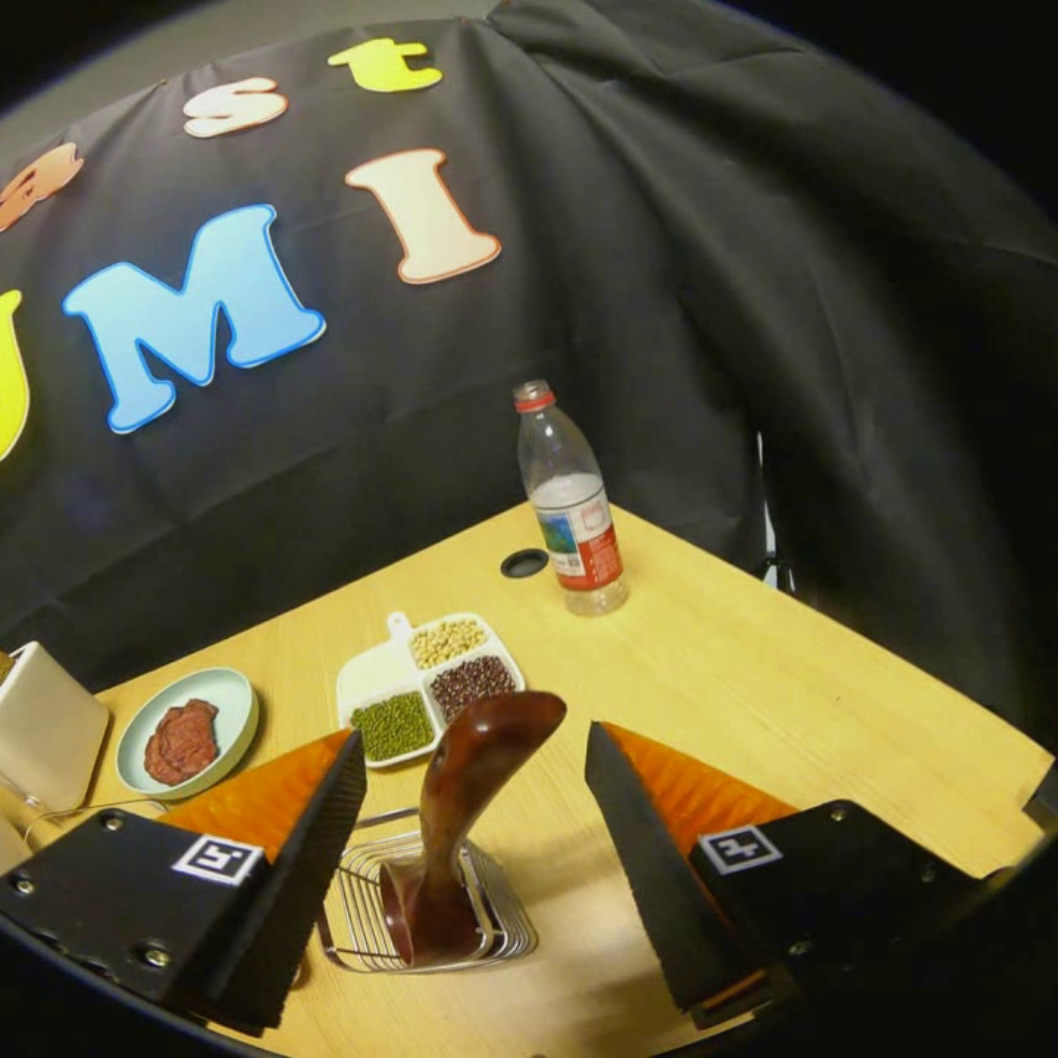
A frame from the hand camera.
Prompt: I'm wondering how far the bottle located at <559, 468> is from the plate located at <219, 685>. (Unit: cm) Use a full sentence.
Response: Going straight from the plate located at <219, 685> to the bottle located at <559, 468> covers 45 centimetres.

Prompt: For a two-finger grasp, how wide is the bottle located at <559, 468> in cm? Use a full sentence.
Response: The physical width of the bottle located at <559, 468> comes out to 6 centimetres.

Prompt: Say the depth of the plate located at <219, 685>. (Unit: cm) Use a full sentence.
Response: The image puts the plate located at <219, 685> at a depth of 47 centimetres.

